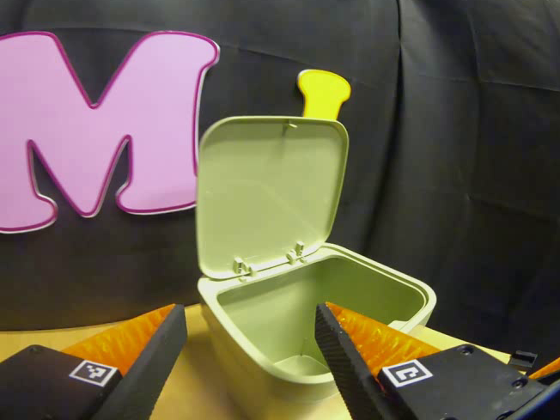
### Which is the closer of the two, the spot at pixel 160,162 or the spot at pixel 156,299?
The spot at pixel 160,162.

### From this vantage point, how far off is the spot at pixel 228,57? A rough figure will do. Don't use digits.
Thirty-six centimetres.

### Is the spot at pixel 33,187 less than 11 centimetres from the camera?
No.

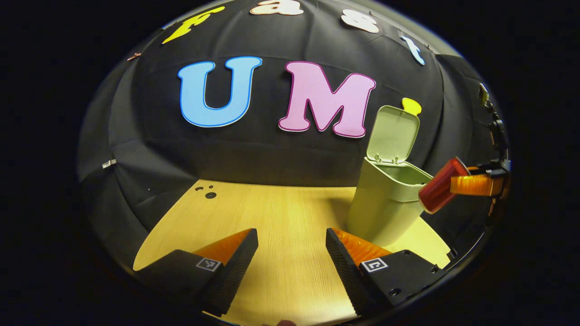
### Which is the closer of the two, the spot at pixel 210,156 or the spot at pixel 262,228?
The spot at pixel 262,228.

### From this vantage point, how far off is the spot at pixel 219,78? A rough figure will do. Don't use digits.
Thirty-six centimetres.

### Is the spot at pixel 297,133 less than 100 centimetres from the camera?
Yes.

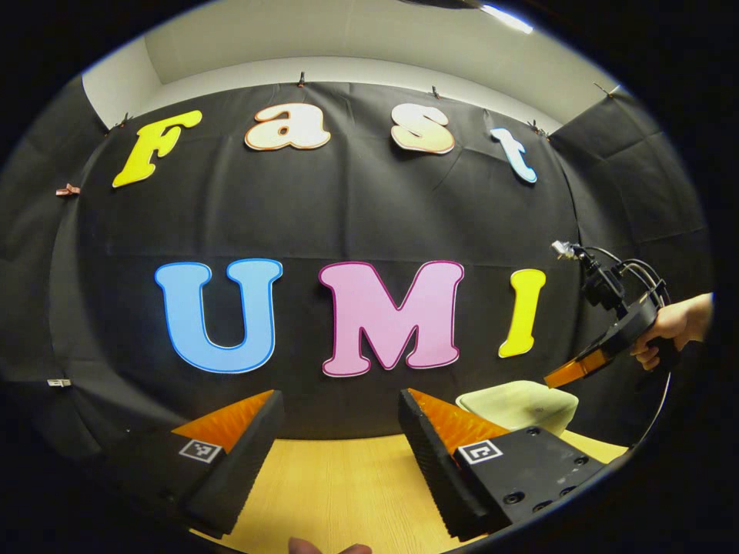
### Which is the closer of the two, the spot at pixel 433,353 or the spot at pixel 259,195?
The spot at pixel 259,195.

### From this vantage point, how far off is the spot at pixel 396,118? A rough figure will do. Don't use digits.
Fifty-eight centimetres.

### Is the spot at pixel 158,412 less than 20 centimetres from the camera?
No.

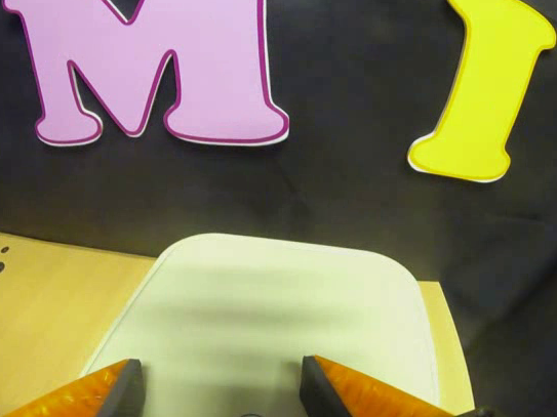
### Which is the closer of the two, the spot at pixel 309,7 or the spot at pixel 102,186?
The spot at pixel 309,7.

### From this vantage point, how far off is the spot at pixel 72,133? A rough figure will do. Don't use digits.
Thirty-seven centimetres.

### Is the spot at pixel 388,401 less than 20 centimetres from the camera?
Yes.

